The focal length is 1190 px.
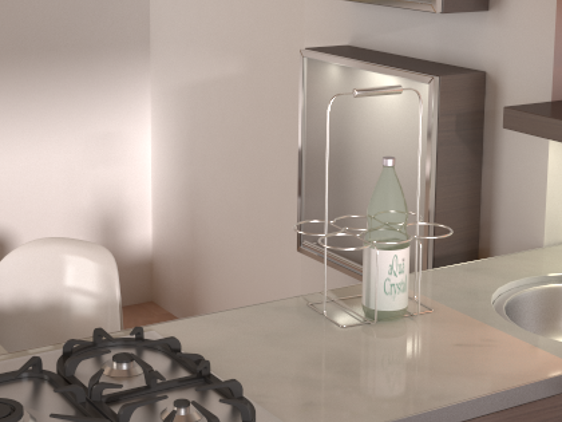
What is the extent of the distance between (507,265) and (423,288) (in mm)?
269

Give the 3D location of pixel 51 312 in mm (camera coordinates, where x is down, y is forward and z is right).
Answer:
(258, 3060, -588)

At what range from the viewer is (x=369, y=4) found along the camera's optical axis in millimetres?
3303

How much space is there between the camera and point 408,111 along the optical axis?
2.96 meters

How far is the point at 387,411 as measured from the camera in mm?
1955

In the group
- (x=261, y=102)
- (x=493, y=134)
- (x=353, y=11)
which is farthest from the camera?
(x=261, y=102)

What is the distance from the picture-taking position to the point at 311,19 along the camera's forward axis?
11.7 feet

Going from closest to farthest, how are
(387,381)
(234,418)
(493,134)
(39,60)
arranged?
(234,418), (387,381), (493,134), (39,60)

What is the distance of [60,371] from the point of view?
205cm

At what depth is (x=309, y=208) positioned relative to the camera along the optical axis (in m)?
3.41

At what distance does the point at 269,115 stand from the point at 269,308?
1.80 m

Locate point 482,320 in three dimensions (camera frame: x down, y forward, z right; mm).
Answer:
(214, 2368, 396)

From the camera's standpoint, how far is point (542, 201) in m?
2.83

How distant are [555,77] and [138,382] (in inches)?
50.6

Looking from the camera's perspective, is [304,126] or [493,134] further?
[304,126]

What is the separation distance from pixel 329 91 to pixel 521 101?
600mm

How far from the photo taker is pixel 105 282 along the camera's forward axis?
2961 mm

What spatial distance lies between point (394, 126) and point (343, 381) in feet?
3.58

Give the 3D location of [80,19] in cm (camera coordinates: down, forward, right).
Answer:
(-76, 468, -80)

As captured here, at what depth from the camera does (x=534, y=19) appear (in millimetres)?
2770

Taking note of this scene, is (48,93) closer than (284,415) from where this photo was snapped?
No

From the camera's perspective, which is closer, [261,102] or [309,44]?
[309,44]

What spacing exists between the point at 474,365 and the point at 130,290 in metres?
3.10
